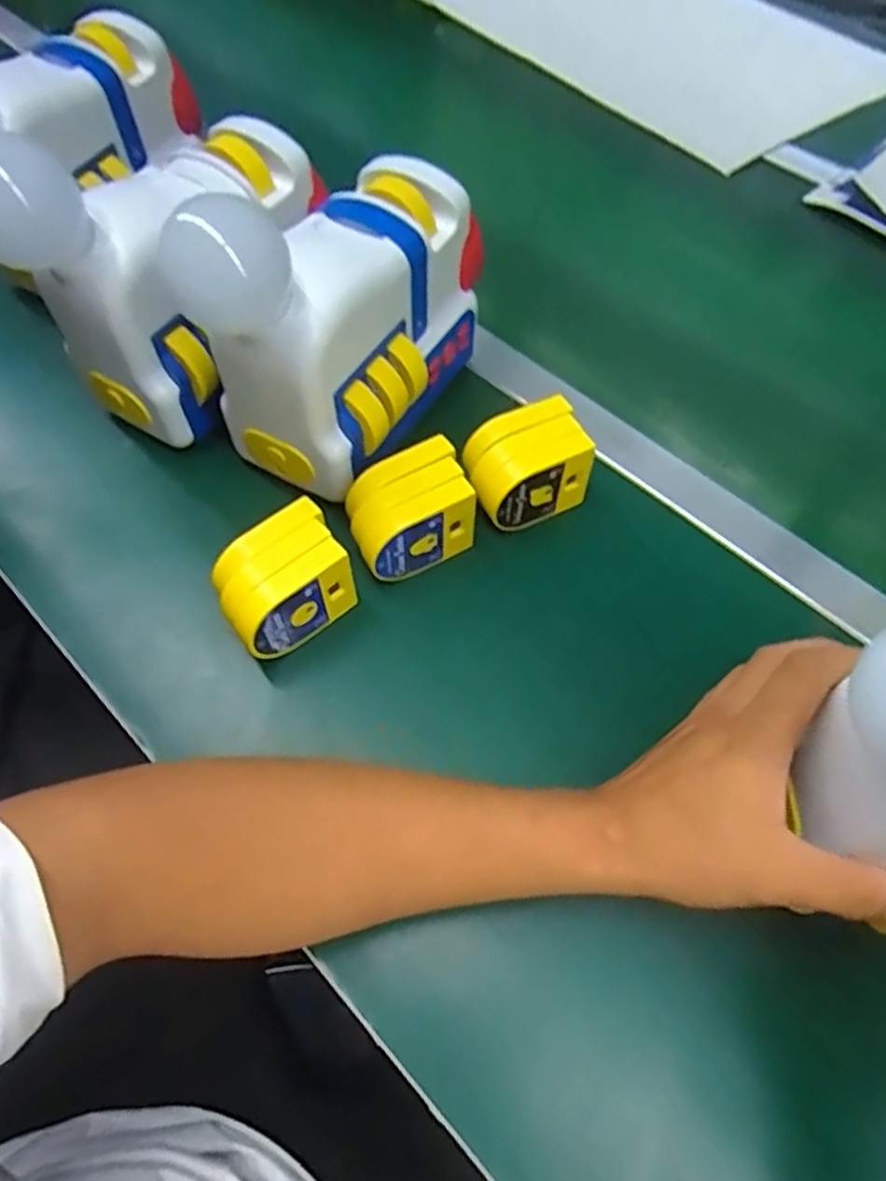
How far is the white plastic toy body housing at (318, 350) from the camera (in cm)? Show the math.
Endpoints: (337, 192), (335, 501)
Physical size ≈ 19.7 cm
Apparent size = √((337 - 335)² + (501 - 192)²) = 309 px
Focal length ≈ 690 px
Distance from the camera = focal length × physical size / apparent size = 690 × 19.7 / 309 = 44.0 cm
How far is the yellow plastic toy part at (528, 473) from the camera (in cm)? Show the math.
Endpoints: (473, 488), (590, 438)
Physical size ≈ 8.5 cm
Apparent size = √((590 - 473)² + (488 - 438)²) = 127 px
Distance from the camera = focal length × physical size / apparent size = 690 × 8.5 / 127 = 46.2 cm
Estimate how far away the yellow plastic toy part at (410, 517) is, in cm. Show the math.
Endpoints: (354, 540), (470, 483)
Physical size ≈ 8.2 cm
Apparent size = √((470 - 354)² + (540 - 483)²) = 129 px
Distance from the camera = focal length × physical size / apparent size = 690 × 8.2 / 129 = 43.9 cm
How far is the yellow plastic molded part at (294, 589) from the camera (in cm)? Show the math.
Endpoints: (227, 620), (341, 544)
Physical size ≈ 8.2 cm
Apparent size = √((341 - 227)² + (620 - 544)²) = 137 px
Distance from the camera = focal length × physical size / apparent size = 690 × 8.2 / 137 = 41.3 cm
